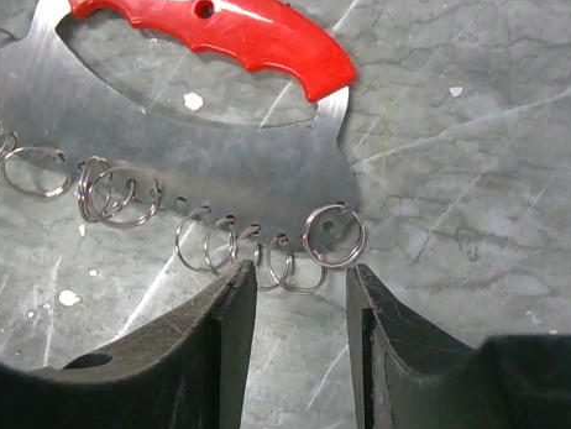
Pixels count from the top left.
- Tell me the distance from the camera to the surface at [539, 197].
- 16.9cm
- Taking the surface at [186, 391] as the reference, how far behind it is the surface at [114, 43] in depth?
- 11.2cm
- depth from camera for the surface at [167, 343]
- 8.6cm
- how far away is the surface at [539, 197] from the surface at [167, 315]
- 13.7cm
